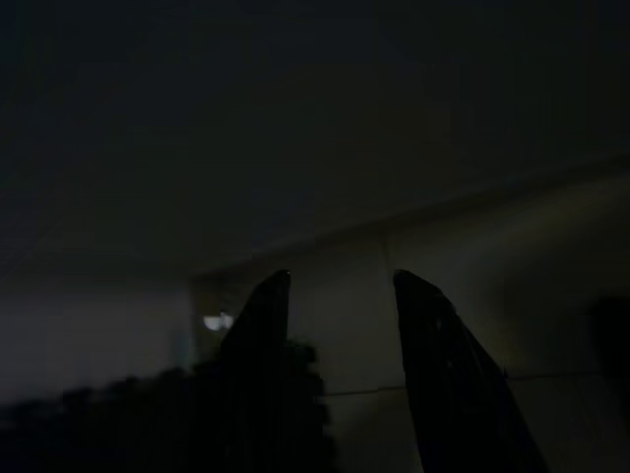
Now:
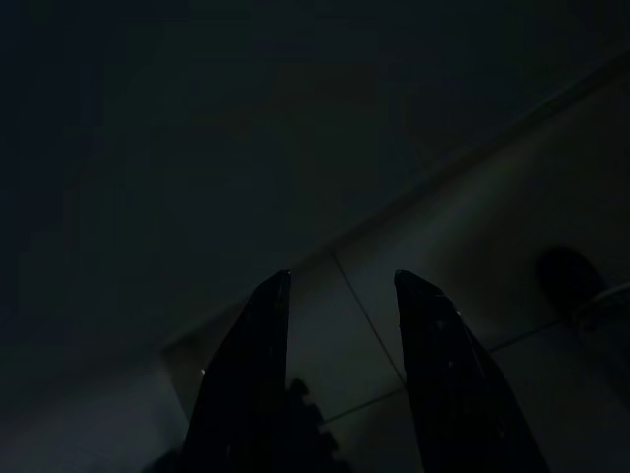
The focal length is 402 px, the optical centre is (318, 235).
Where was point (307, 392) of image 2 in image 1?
[315, 360]
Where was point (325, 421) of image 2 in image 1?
[325, 394]
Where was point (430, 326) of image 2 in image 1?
on the gripper
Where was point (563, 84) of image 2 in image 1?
out of view
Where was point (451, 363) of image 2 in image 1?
on the gripper
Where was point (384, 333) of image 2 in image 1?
hidden
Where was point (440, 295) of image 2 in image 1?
on the gripper
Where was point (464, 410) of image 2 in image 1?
on the gripper
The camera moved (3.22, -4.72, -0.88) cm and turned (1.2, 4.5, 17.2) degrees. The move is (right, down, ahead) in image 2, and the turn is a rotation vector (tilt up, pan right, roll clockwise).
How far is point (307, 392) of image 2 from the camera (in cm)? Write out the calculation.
Same point in image 1: (315, 360)
Lens distortion: small
Without the rotation = (315, 360) rotated by (-1.2, -4.5, -17.2) degrees = (322, 369)
Disparity in y = 369 - 392 = -23 px
Pixels from centre = 369 - 235 = 134 px
Depth = (focal length × move down - pixels from centre × move ahead) / disparity = (402 × (-4.72) - 134 × (-0.88)) / (-23) = (-1897.44 - (-117.92)) / (-23) = -1779.52 / (-23) = 77.4 cm
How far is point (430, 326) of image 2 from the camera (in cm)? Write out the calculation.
Same point in image 1: it moves with the camera, so can't triangulate
Depth by eye ≈ 8.3 cm
